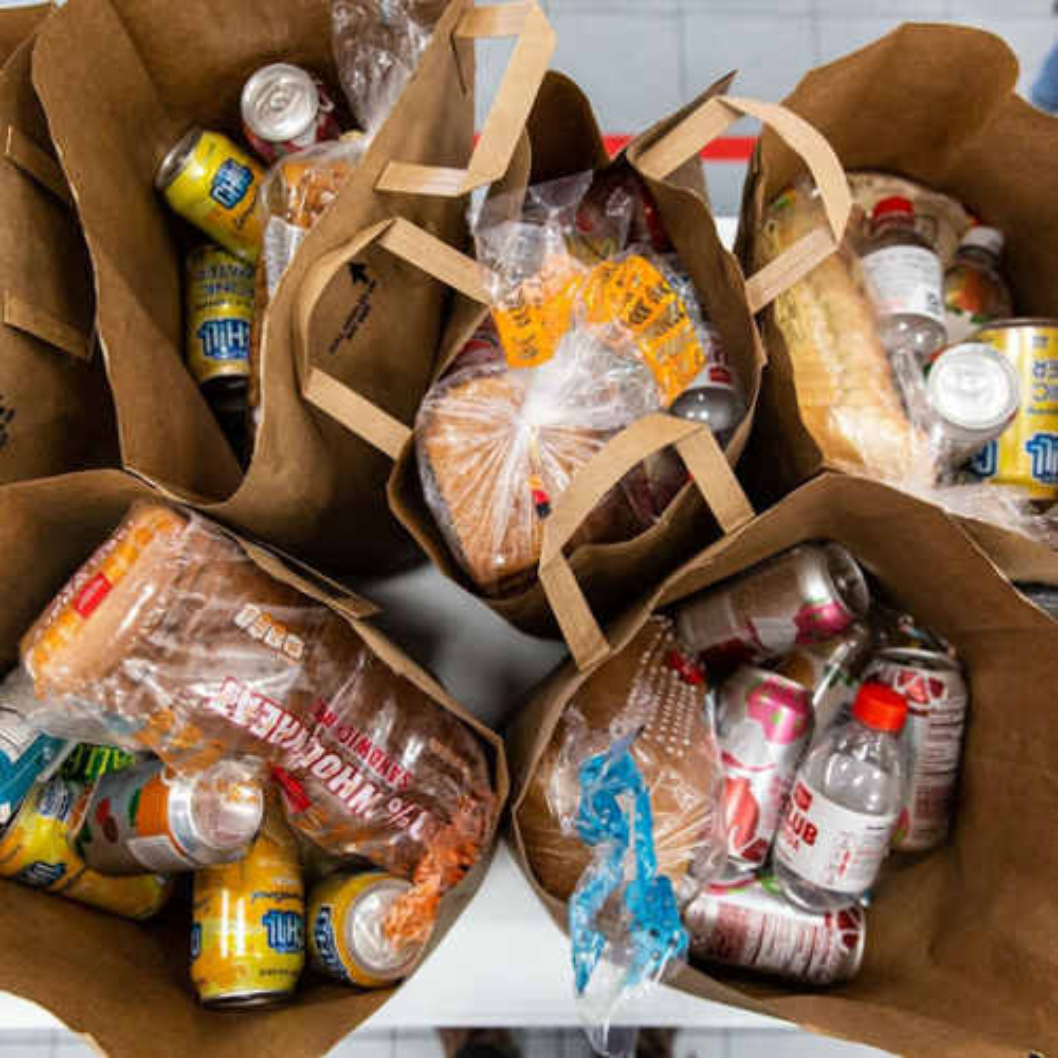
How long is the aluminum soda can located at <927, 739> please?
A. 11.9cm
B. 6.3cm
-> A
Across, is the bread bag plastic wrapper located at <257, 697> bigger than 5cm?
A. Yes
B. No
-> A
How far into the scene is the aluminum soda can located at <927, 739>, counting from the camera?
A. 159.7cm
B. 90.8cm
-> B
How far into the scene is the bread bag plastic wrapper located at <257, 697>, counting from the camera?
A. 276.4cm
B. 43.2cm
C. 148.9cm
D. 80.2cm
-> D
